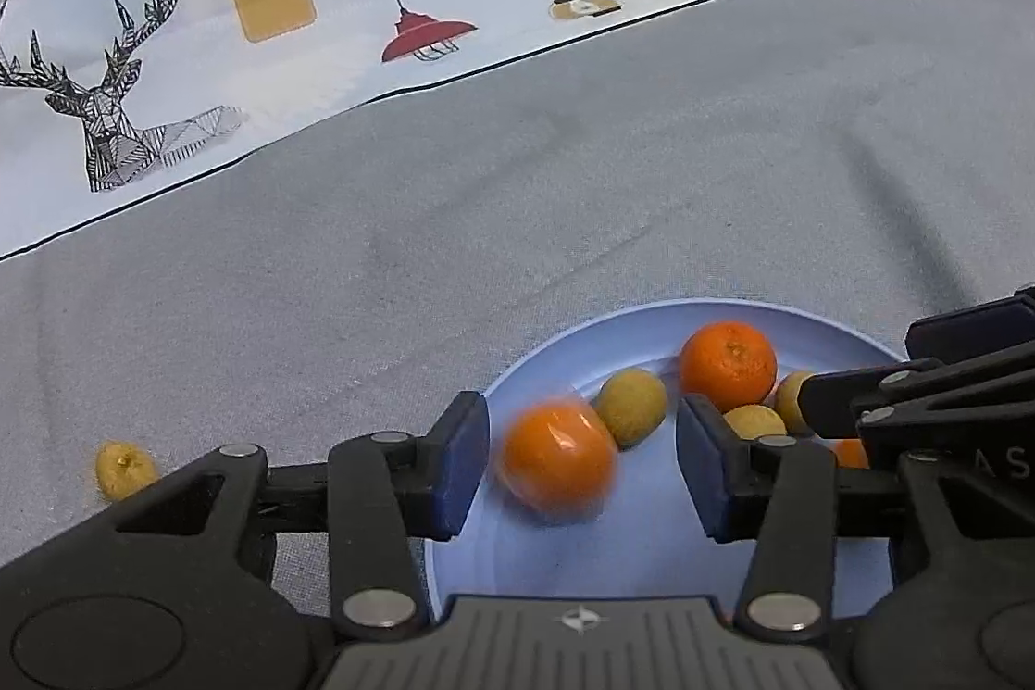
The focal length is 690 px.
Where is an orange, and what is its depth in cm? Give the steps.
Location: (727, 360)
Edge pixels: (687, 342), (771, 388)
Apparent size = √((771 - 687)² + (388 - 342)²) = 96 px
Actual size ≈ 3.7 cm
Depth = focal length × actual size / apparent size = 690 × 3.7 / 96 = 26.6 cm
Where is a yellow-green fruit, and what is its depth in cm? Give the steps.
Location: (634, 398)
Edge pixels: (614, 375), (652, 431)
Apparent size = √((652 - 614)² + (431 - 375)²) = 68 px
Actual size ≈ 2.5 cm
Depth = focal length × actual size / apparent size = 690 × 2.5 / 68 = 25.4 cm
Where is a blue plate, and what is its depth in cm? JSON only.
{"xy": [644, 545], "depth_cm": 22.0}
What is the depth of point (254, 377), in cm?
27.2
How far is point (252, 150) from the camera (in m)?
0.404
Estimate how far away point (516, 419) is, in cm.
22.6
